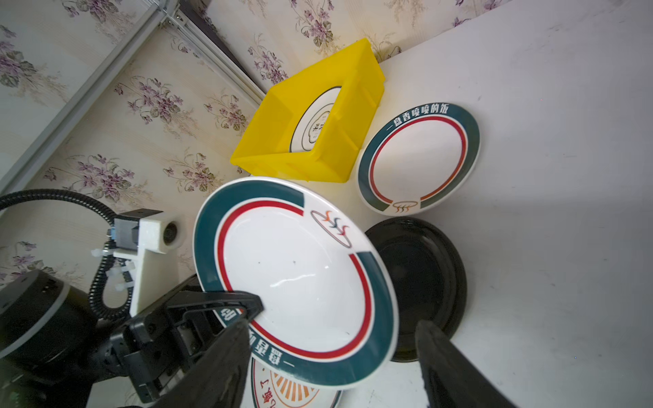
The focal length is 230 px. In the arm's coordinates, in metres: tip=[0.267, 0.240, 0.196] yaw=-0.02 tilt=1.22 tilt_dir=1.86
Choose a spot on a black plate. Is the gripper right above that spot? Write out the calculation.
Black plate: at (420, 257)
Going straight down, the gripper lands at: (455, 359)
Gap right in the image ≈ -0.007 m
Gap up in the image ≈ 0.094 m
Image right, in the arm's axes = (cos(yaw), sin(yaw)) = (cos(-0.02), sin(-0.02)) = (1.000, -0.020)
Image up, in the arm's axes = (-sin(yaw), cos(yaw)) = (0.020, 1.000)
Move = gap right * image right + gap up * image up = -0.007 * (1.000, -0.020) + 0.094 * (0.020, 1.000) = (-0.005, 0.094) m
New position = tip + move = (0.267, 0.240) + (-0.005, 0.094) = (0.262, 0.334) m
Distance to move = sqrt((-0.005)^2 + 0.094^2) = 0.094 m
Lined up (within 0.02 m)? 0.094 >= 0.02, so no
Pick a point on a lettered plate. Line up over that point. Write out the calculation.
Lettered plate: at (418, 159)
Going straight down, the gripper lands at: (455, 359)
Gap right in the image ≈ 0.022 m, after correcting for the viewing angle (in raw pixels, the point is left of the landing spot)
Gap up in the image ≈ 0.230 m
Image right, in the arm's axes = (cos(yaw), sin(yaw)) = (cos(-0.02), sin(-0.02)) = (1.000, -0.020)
Image up, in the arm's axes = (-sin(yaw), cos(yaw)) = (0.020, 1.000)
Move = gap right * image right + gap up * image up = 0.022 * (1.000, -0.020) + 0.230 * (0.020, 1.000) = (0.027, 0.230) m
New position = tip + move = (0.267, 0.240) + (0.027, 0.230) = (0.294, 0.470) m
Distance to move = sqrt(0.027^2 + 0.230^2) = 0.232 m
Lined up to begin with (within 0.02 m)? 0.232 >= 0.02, so no
